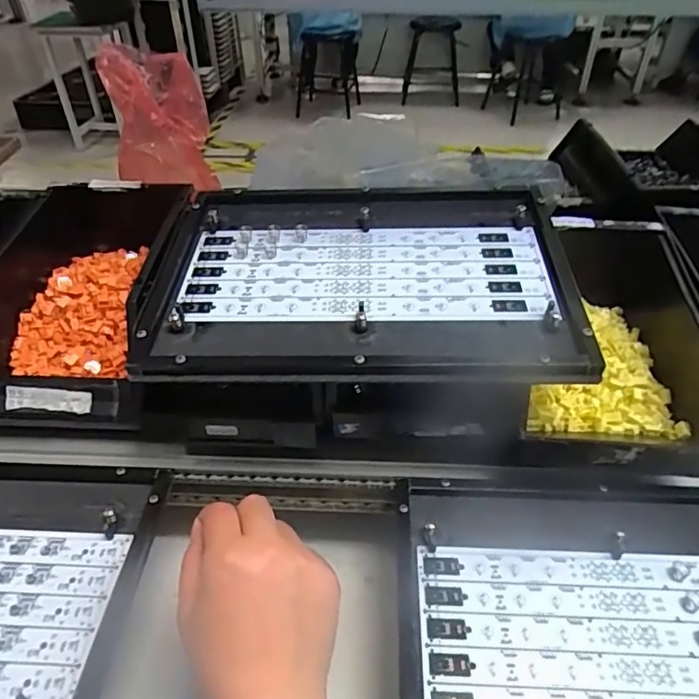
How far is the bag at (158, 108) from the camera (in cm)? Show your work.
Edges: (103, 44), (219, 189)
Actual size ≈ 22.1 cm
Size in pixels = sqrt((219 - 103)^2 + (189 - 44)^2) = 186 px
Focal length ≈ 550 px
Depth = focal length * actual size / size in pixels = 550 * 22.1 / 186 = 65.3 cm
